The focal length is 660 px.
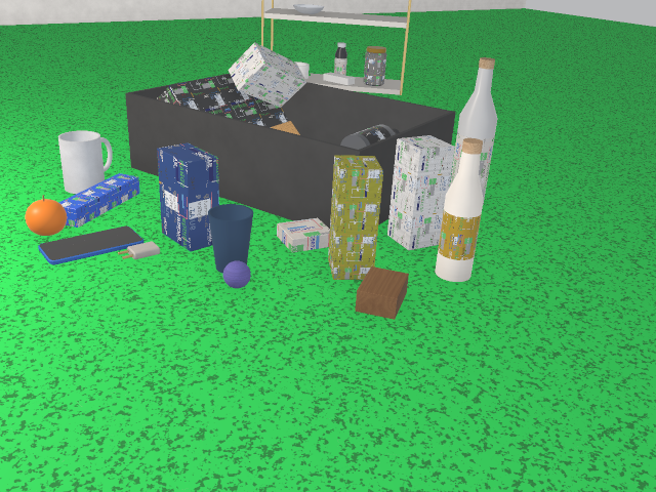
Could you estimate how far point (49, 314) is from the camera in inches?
36.75

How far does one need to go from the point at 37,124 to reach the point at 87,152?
570mm

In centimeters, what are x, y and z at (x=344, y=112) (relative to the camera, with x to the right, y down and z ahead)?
(4.1, -32.4, 159.8)

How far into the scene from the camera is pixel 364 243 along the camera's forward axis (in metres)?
1.048

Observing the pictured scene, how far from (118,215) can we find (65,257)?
0.662 feet

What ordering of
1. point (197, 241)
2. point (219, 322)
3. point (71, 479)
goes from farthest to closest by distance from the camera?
point (197, 241) > point (219, 322) > point (71, 479)

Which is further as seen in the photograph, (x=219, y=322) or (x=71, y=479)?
(x=219, y=322)

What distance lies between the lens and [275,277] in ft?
3.506

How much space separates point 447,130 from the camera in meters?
1.435

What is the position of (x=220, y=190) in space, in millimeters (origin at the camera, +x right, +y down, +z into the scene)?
(-222, -116, 1365)

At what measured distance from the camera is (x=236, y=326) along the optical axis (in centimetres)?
93.1

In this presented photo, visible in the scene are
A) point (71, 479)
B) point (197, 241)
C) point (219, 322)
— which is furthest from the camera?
point (197, 241)

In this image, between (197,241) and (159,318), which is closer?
(159,318)

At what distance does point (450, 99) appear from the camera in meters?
2.325

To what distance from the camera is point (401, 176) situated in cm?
117.0

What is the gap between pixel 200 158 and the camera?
3.581 ft

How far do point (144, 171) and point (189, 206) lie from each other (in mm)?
440

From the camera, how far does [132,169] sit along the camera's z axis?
58.86 inches

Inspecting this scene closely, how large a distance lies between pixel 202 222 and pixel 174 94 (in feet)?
1.391

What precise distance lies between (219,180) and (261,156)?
0.135m

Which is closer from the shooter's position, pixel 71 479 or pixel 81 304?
pixel 71 479

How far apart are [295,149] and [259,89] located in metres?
0.399

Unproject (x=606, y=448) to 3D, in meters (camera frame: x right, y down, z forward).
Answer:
(0.314, 0.228, 0.745)
